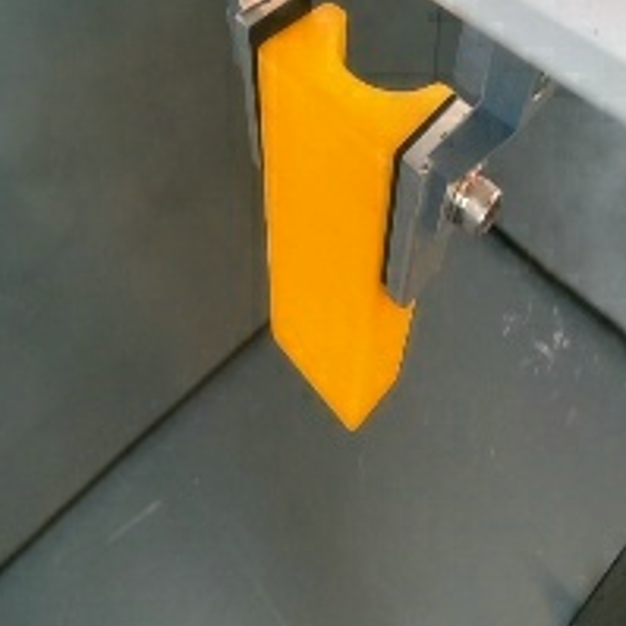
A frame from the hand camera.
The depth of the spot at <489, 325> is 33 cm.
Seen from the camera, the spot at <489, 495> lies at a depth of 27 cm.
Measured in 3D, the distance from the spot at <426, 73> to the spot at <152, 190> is 23 cm.
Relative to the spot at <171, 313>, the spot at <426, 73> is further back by 10 cm.
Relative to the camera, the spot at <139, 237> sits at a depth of 27 cm.
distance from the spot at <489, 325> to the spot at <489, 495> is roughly 9 cm
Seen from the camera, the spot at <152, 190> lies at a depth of 27 cm.
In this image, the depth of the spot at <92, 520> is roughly 26 cm.
